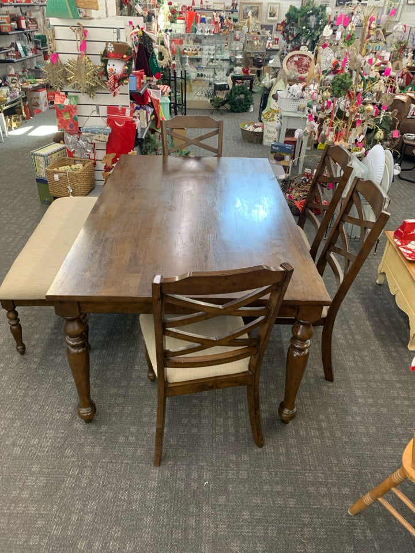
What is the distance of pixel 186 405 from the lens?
77.2 inches

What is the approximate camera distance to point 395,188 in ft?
14.7

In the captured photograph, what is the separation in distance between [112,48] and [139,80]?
25.7 inches

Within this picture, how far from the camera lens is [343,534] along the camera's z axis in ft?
4.91

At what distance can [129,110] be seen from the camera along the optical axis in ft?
11.6

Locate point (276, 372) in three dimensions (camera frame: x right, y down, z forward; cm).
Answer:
(38, 53, 214)

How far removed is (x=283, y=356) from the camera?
2236 mm

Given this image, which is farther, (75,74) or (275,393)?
(75,74)

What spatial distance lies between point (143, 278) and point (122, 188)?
0.93m

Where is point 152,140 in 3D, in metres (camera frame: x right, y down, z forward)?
(-0.58, -1.43, 4.12)

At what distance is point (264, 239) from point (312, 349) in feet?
2.86

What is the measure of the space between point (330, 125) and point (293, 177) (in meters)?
1.10

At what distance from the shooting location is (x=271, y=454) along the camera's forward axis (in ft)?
5.77

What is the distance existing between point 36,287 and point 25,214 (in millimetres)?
1981

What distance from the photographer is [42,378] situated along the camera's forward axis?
2066mm

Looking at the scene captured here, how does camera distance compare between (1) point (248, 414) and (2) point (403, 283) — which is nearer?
(1) point (248, 414)

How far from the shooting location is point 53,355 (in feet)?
7.22

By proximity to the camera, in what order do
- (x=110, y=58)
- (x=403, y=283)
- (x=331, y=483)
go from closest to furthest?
(x=331, y=483), (x=403, y=283), (x=110, y=58)

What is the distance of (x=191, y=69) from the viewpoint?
7.23 m

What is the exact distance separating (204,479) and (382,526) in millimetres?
715

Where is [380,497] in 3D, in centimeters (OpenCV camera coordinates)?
(62, 79, 141)

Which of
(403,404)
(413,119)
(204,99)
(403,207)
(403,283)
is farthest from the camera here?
(204,99)
